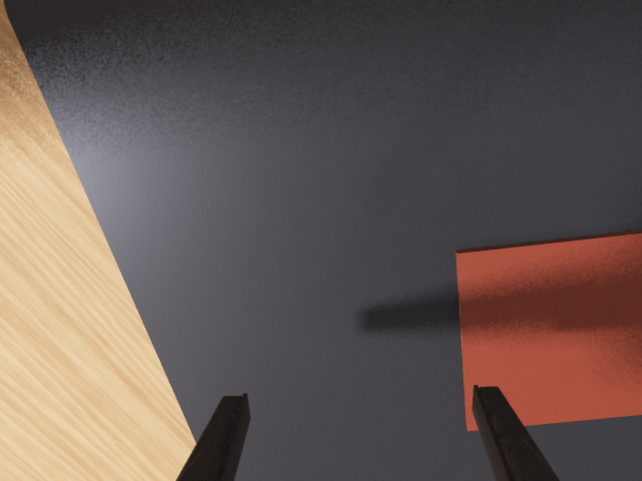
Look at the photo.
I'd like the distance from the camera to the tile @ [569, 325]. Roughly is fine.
Roughly 160 millimetres from the viewpoint.

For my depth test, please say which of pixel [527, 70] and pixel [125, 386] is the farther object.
It's pixel [125, 386].

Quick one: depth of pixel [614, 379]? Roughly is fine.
Its depth is about 165 millimetres.

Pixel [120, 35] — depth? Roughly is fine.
Depth: 145 millimetres.

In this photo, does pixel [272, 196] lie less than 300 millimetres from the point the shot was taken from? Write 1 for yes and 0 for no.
1

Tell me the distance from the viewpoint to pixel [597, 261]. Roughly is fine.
Somewhere near 152 millimetres.

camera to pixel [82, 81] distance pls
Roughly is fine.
Approximately 150 millimetres.

